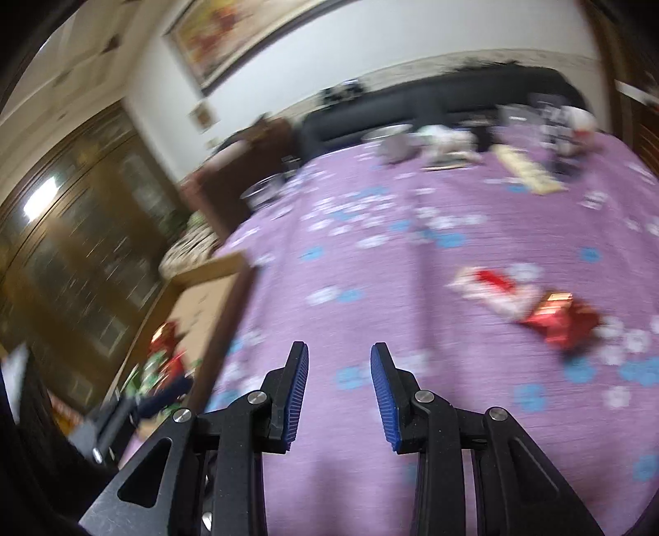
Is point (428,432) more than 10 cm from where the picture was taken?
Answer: No.
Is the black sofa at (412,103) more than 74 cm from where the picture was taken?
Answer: Yes.
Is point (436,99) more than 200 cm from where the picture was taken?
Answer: No.
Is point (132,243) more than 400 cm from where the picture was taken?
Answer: No.
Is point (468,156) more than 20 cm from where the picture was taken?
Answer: Yes.
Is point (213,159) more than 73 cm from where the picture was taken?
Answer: Yes.
